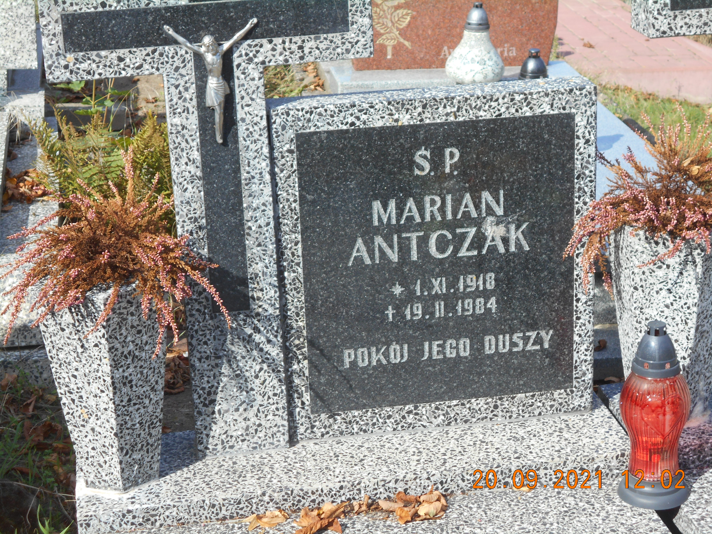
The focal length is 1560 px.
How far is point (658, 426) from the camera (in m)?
2.10
